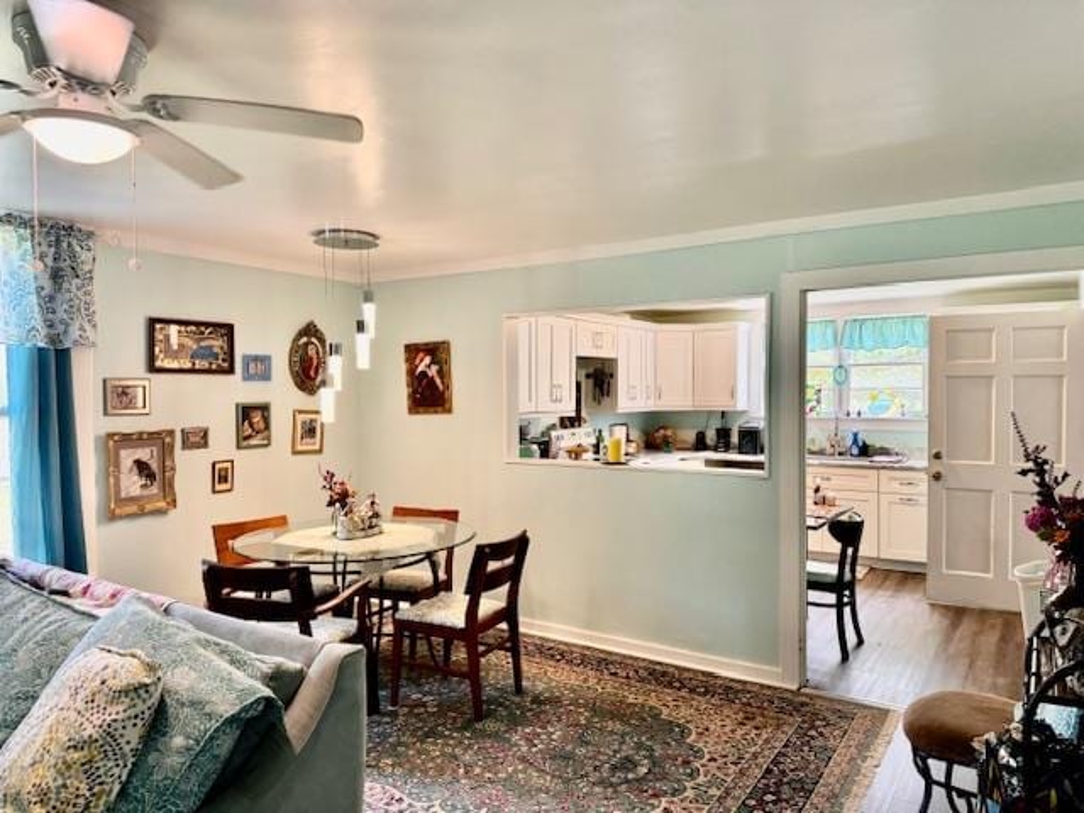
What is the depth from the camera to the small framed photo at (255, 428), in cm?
457.8
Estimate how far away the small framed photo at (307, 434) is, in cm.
493.0
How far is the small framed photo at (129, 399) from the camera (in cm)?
392.0
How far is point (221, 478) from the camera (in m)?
4.395
